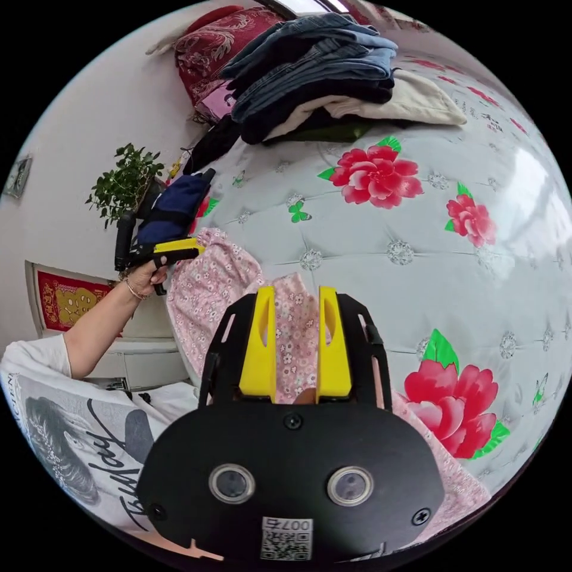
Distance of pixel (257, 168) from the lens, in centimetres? The range from the camera to pixel (257, 168) is 34.4 cm.
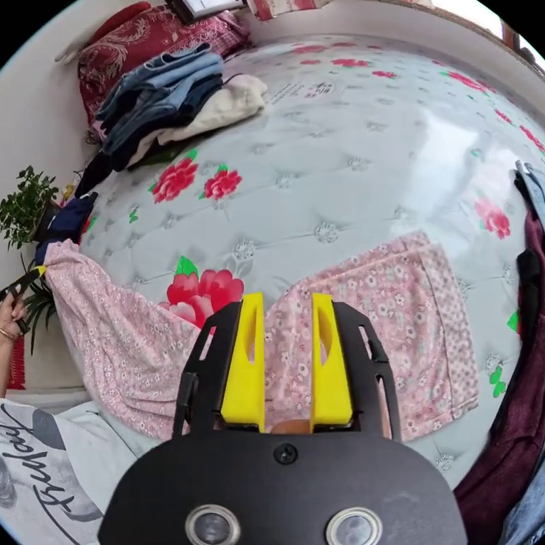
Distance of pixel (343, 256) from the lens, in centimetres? The range from the camera to pixel (343, 256) is 24.2 cm.
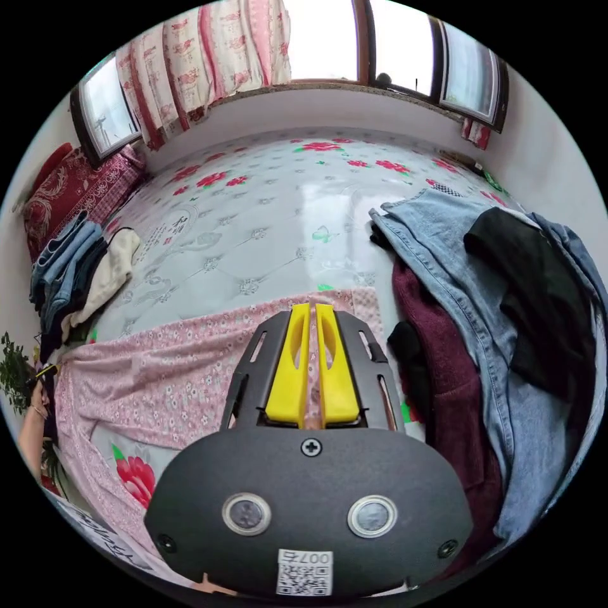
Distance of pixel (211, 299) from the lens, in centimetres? The range from the camera to pixel (211, 299) is 28.3 cm.
